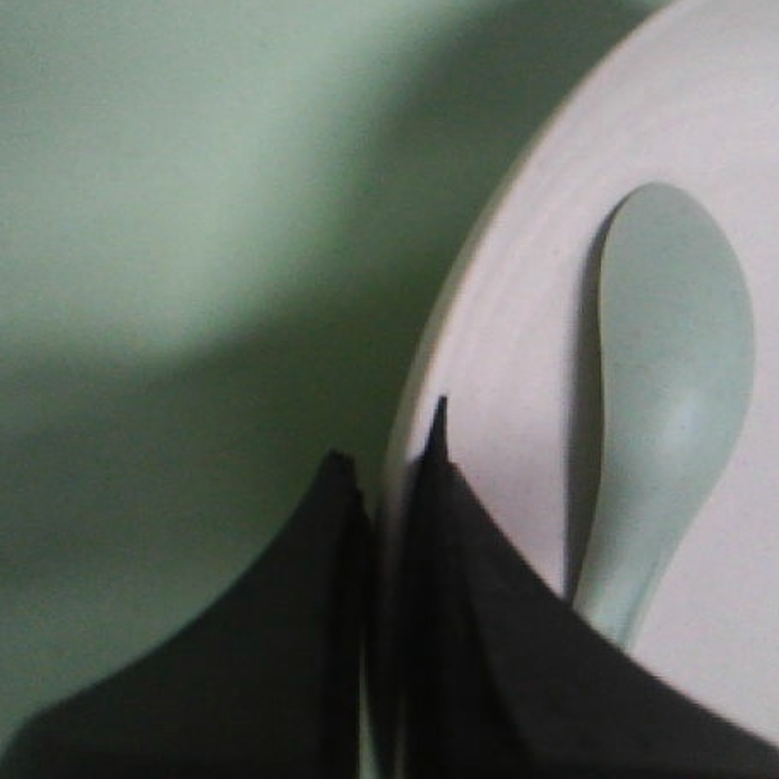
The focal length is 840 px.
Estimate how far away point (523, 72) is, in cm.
19.7
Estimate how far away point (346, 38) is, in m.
0.17
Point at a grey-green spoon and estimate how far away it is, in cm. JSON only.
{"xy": [677, 333], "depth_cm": 16.6}
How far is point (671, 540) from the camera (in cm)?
17.3
